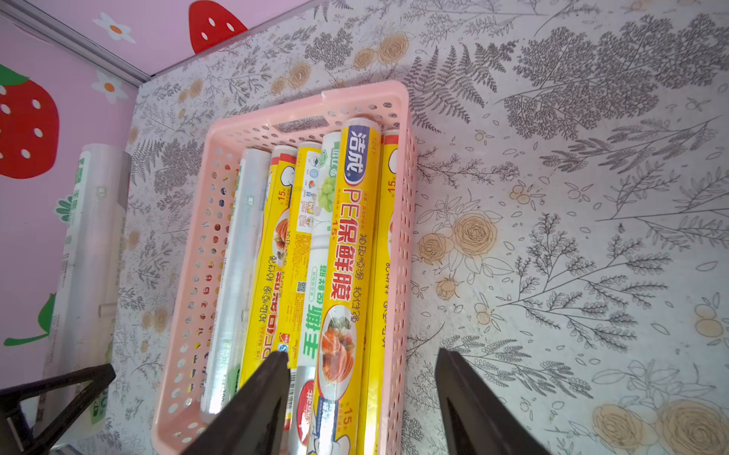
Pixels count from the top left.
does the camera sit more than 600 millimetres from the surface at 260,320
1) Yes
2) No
2) No
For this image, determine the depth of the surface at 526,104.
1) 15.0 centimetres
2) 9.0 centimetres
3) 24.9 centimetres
3) 24.9 centimetres
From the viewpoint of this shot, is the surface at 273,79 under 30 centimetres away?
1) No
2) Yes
1) No
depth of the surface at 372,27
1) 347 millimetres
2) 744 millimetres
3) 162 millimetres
1) 347 millimetres
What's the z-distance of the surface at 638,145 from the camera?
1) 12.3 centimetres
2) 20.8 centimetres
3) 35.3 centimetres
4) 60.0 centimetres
2) 20.8 centimetres
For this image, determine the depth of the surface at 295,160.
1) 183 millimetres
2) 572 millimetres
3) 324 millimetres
3) 324 millimetres
